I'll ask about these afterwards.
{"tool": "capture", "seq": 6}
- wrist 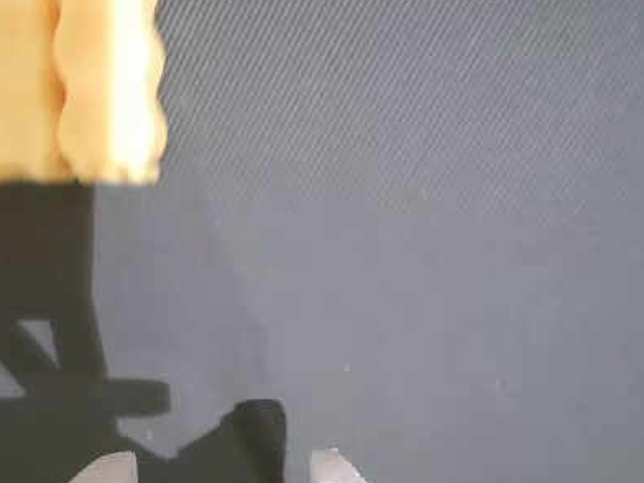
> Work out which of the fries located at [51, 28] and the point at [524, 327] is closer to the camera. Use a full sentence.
Looking at the fries located at [51, 28] and the point at [524, 327], what sits nearer the lens is the fries located at [51, 28].
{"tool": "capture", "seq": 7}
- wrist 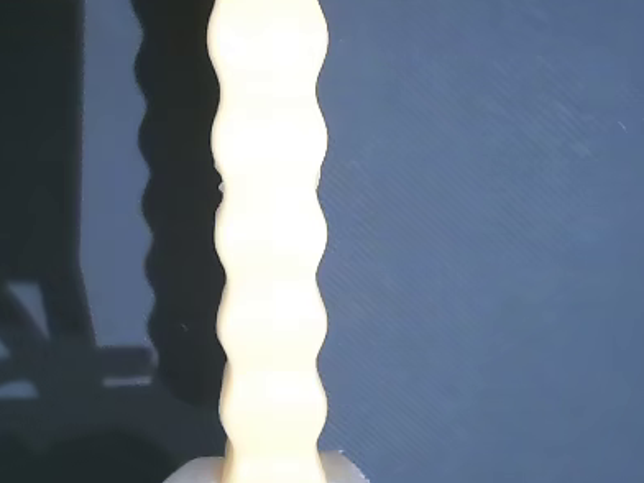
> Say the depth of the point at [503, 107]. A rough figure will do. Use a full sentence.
The point at [503, 107] has a depth from the camera of 14cm.
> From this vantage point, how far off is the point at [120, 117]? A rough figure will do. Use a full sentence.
The camera sees the point at [120, 117] at a depth of 15cm.
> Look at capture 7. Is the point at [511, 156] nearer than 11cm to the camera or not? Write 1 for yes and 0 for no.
0
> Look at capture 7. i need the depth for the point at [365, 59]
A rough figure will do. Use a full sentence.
Seen from the camera, the point at [365, 59] lies at a depth of 14cm.
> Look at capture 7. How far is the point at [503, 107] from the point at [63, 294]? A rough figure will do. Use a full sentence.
The Euclidean distance from the point at [503, 107] to the point at [63, 294] measures 8cm.
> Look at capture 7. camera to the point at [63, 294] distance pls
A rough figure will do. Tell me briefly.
The point at [63, 294] is at a depth of 15cm.
